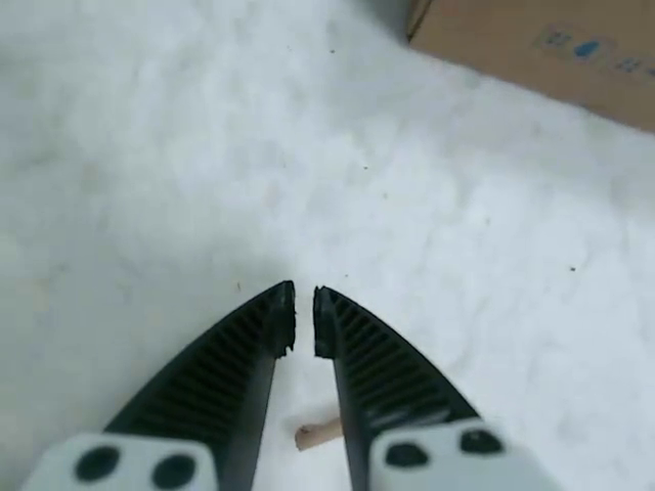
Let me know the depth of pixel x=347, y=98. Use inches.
About 5.8in.
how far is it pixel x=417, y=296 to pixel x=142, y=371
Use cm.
About 8.1cm.
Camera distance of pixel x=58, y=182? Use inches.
About 5.3in.
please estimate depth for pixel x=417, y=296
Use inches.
About 5.5in.
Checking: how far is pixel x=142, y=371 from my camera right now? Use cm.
About 12.8cm.
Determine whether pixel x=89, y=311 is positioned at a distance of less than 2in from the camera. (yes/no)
No.
